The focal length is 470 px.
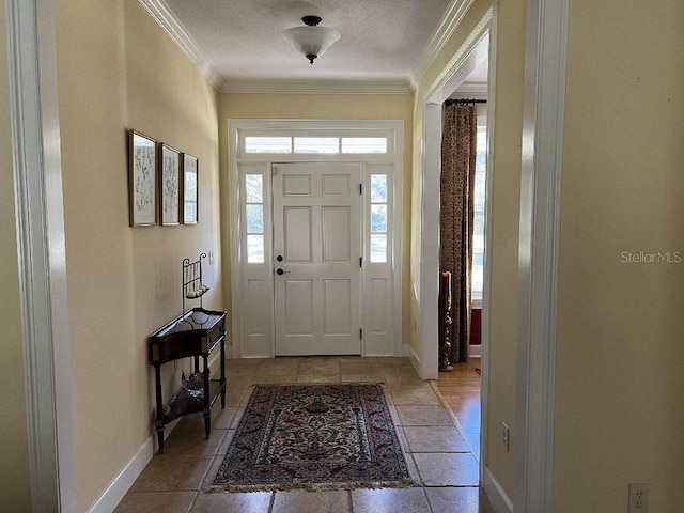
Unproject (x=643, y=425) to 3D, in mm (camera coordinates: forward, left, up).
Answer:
(1608, -1041, -584)

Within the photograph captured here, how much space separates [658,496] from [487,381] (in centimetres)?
93

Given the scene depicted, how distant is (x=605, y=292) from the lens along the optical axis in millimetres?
1575

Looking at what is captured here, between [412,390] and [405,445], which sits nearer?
[405,445]

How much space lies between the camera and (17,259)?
1.41 metres

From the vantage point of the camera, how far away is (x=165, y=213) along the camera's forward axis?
302 cm

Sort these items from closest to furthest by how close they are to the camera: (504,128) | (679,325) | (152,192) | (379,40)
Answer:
(679,325)
(504,128)
(152,192)
(379,40)

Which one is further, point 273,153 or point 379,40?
point 273,153

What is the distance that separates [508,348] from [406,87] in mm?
3261

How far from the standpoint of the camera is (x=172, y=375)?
10.5 ft

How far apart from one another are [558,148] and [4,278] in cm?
178

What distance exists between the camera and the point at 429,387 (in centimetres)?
403

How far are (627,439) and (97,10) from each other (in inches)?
112

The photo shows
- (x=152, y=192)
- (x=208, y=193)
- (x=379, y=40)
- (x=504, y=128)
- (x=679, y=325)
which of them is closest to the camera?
(x=679, y=325)

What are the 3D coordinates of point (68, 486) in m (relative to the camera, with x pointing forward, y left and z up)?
(1.52, 0.89, -0.75)

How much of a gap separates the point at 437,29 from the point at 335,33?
0.74 meters

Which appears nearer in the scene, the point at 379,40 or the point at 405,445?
the point at 405,445

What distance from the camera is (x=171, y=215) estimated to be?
315 cm

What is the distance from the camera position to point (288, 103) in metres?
4.68

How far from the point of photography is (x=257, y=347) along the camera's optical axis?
16.1 feet

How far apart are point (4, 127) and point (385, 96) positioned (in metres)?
3.84

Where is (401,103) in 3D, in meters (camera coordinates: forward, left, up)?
(4.72, -0.60, 1.55)

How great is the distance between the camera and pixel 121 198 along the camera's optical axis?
2.42m
